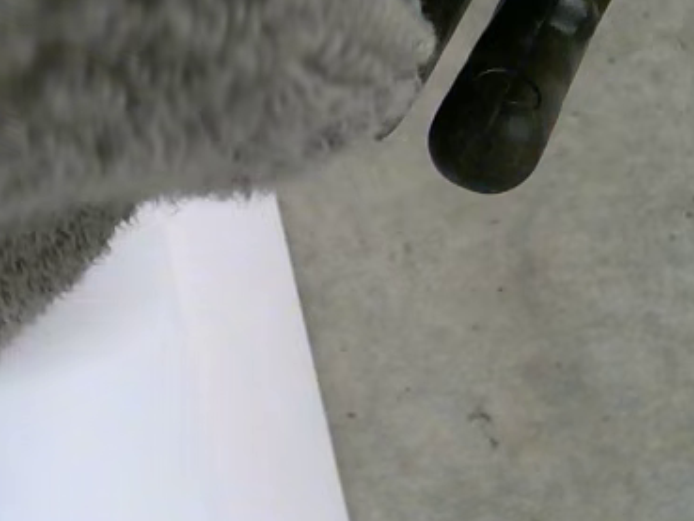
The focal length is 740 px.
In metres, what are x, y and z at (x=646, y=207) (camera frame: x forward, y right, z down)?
(0.477, 0.181, -0.033)

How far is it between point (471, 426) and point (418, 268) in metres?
0.110

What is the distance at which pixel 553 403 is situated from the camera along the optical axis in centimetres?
50.0

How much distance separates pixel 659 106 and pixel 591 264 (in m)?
0.105

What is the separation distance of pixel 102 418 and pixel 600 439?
312mm

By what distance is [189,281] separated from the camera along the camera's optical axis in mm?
422

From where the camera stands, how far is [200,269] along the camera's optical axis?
0.433 metres

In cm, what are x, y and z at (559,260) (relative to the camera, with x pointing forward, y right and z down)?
(49.3, 13.4, -0.1)

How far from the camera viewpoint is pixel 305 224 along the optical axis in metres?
0.539

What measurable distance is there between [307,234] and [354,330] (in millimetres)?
76

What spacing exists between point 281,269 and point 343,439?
12.8 cm

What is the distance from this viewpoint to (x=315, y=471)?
0.510 meters

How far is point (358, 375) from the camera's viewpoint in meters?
0.537

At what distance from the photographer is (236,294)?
0.463 metres

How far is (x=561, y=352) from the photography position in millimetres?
497

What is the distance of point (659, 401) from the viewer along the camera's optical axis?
1.584 ft

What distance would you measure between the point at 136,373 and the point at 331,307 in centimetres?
19.4

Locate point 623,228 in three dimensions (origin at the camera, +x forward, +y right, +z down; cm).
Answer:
(48.1, 16.9, -2.1)
